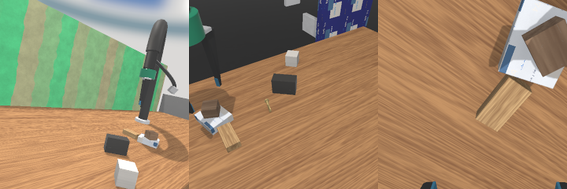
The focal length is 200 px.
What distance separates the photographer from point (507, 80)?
200mm

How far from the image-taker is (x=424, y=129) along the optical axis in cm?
26.5

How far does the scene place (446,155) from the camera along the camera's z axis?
0.924ft

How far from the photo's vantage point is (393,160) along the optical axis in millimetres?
296

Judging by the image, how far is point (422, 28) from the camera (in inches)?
8.15

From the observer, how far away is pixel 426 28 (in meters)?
0.206

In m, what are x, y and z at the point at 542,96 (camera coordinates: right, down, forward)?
(0.083, 0.002, 0.224)

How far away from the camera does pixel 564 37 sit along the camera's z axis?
0.147 meters

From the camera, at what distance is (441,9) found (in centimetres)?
19.6

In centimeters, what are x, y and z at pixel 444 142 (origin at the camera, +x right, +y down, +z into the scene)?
(-3.7, 6.6, 27.1)

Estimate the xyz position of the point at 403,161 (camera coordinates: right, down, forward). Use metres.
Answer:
(-0.097, 0.096, 0.295)

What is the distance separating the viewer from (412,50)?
0.717 ft
